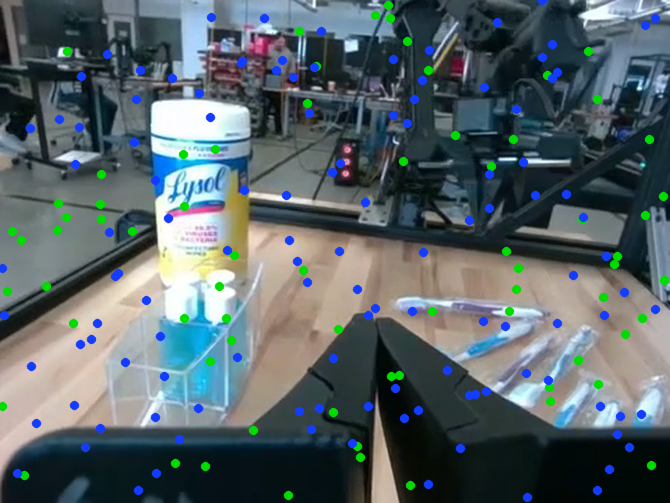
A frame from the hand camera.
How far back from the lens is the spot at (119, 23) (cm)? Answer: 397.9 centimetres.
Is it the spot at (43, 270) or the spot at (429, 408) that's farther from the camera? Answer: I think the spot at (43, 270).
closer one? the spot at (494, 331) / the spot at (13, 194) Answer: The spot at (494, 331), I think.
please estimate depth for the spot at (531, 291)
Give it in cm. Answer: Roughly 51.9 centimetres.
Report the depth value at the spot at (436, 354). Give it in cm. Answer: Somewhere near 8.3 centimetres.
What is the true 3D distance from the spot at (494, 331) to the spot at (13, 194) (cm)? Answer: They're about 345.6 centimetres apart.
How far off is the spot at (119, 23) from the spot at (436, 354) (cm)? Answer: I'd say 480.2 centimetres.
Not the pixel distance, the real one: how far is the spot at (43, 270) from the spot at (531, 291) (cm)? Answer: Estimated: 228.0 centimetres.
